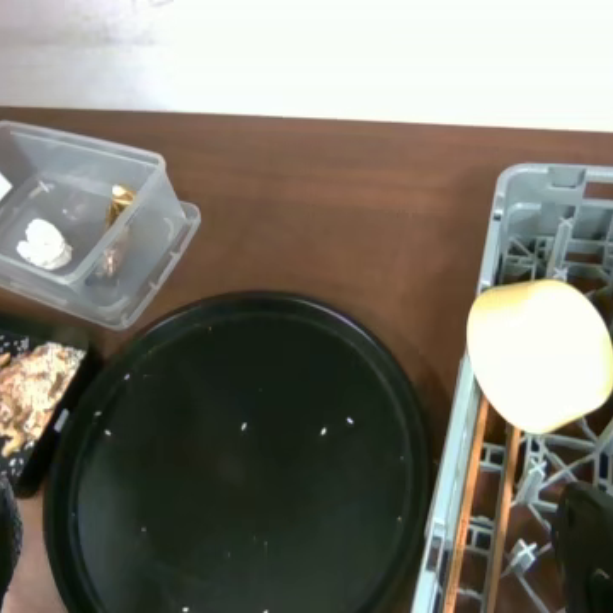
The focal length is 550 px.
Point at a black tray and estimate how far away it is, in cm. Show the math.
Position in the image: (239, 487)
Edge pixels: (58, 452), (426, 452)
Apparent size = 426 - 58 = 368 px
Actual size ≈ 35.7 cm
Depth = focal length * actual size / apparent size = 550 * 35.7 / 368 = 53.4 cm
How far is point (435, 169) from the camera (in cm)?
65.6
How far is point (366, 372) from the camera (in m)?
0.531
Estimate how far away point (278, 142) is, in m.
0.754
